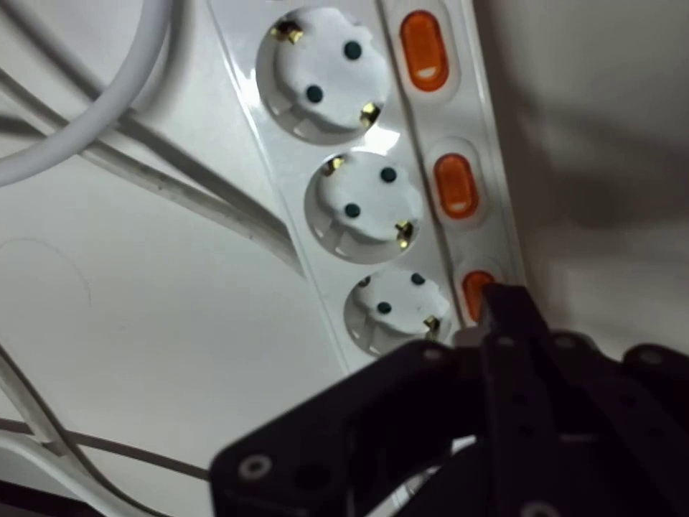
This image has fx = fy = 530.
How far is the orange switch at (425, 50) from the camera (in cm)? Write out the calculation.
Real size ≈ 1.2 cm
Opposite edges: (405, 55), (444, 46)
Size in pixels = √((444 - 405)² + (55 - 46)²) = 40 px
Depth = focal length × real size / size in pixels = 530 × 1.2 / 40 = 15.9 cm
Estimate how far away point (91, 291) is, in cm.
24.0
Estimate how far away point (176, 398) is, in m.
0.267
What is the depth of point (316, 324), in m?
0.241
